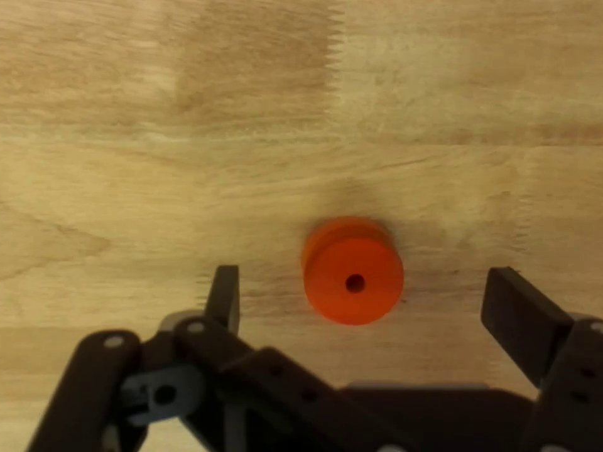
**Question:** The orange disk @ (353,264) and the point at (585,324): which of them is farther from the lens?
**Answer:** The orange disk @ (353,264), by depth.

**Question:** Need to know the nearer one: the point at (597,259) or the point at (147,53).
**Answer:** the point at (147,53)

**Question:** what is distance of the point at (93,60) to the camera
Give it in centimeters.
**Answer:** Somewhere near 15.7 centimetres.

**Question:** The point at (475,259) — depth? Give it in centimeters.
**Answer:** The camera is 19.4 centimetres from the point at (475,259).

